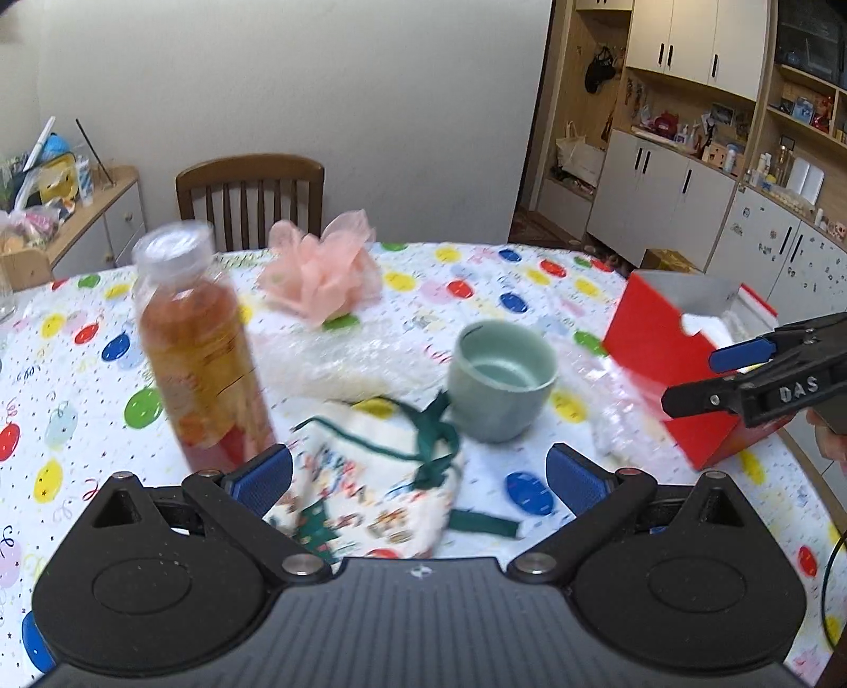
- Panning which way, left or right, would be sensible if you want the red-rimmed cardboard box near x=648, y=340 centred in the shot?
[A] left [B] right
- [B]
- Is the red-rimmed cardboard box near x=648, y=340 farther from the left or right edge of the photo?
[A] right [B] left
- [B]
